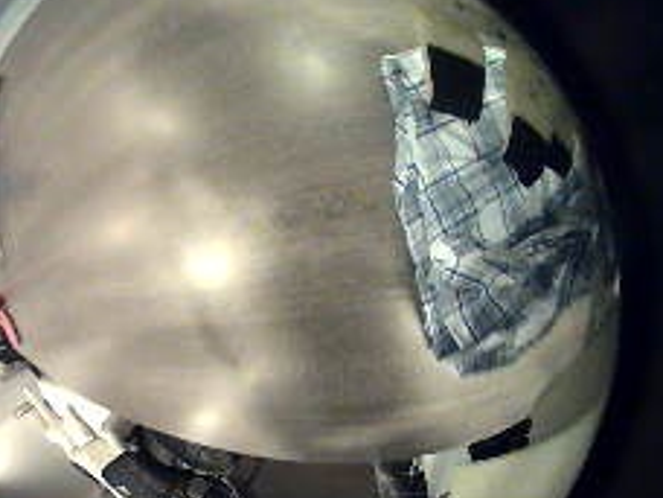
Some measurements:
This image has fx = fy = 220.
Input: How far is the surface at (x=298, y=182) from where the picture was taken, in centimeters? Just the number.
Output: 15.7
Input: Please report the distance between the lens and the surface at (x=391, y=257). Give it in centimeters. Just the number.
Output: 17.2
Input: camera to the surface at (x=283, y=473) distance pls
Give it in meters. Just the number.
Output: 1.241
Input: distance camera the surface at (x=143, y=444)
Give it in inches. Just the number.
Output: 21.1
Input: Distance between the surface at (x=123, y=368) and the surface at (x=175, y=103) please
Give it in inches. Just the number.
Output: 13.5
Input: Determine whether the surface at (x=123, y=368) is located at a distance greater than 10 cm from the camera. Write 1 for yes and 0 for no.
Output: 1
